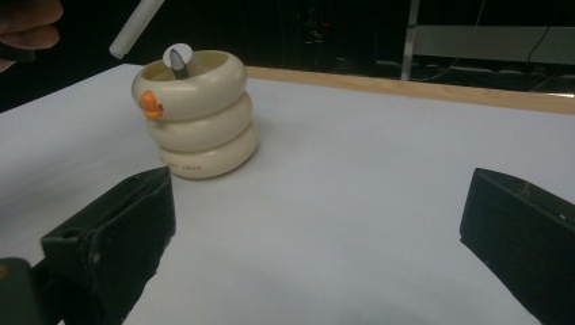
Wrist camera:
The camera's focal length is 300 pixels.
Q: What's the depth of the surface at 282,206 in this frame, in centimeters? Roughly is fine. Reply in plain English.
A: Along the camera's viewing axis, the surface at 282,206 is 25 cm out.
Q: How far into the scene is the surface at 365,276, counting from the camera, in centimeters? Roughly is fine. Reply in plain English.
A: Measured from the camera, the surface at 365,276 is 19 cm away.
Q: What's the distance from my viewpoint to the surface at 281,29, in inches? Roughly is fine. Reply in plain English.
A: The estimated depth of the surface at 281,29 from the camera is 59 in.
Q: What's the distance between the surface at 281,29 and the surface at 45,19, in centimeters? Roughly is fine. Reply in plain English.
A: As the crow flies, the surface at 281,29 to the surface at 45,19 is 139 cm.
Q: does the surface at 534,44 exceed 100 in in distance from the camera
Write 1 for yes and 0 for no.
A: 0
